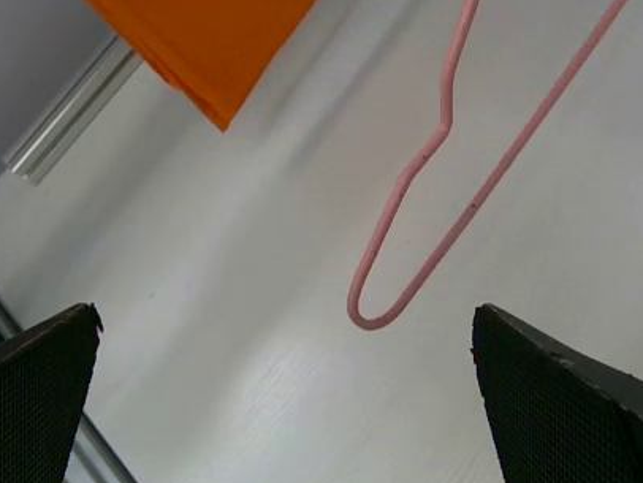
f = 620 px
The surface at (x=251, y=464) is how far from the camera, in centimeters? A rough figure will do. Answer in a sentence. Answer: From the viewpoint of this photo, the surface at (x=251, y=464) is 53 centimeters away.
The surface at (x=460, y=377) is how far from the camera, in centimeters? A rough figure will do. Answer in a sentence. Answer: From the viewpoint of this photo, the surface at (x=460, y=377) is 50 centimeters away.
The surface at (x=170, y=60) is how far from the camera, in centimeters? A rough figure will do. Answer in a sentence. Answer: From the viewpoint of this photo, the surface at (x=170, y=60) is 53 centimeters away.
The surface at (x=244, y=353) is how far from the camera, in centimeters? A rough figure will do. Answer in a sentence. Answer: From the viewpoint of this photo, the surface at (x=244, y=353) is 57 centimeters away.
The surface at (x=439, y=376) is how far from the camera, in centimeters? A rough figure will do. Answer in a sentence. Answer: From the viewpoint of this photo, the surface at (x=439, y=376) is 50 centimeters away.
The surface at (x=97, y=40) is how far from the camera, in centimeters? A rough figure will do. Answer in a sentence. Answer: From the viewpoint of this photo, the surface at (x=97, y=40) is 88 centimeters away.
